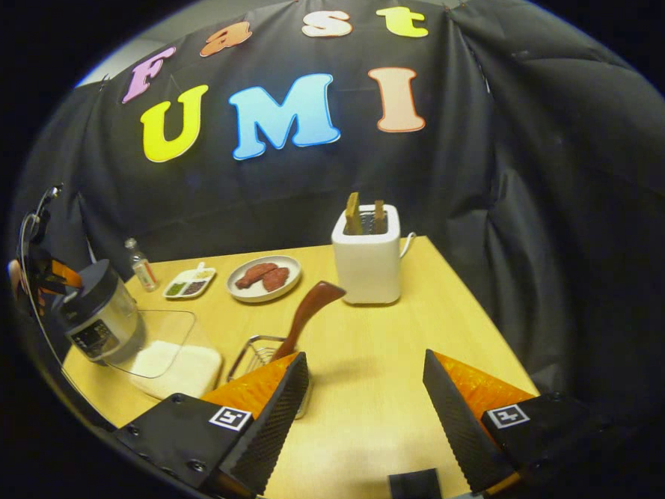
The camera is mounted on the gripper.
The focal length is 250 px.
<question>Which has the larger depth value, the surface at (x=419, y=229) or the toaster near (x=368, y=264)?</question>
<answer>The surface at (x=419, y=229).</answer>
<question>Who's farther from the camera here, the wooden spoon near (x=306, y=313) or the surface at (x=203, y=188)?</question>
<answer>The surface at (x=203, y=188).</answer>
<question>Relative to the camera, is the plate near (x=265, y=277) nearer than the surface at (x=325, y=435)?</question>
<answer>No.</answer>
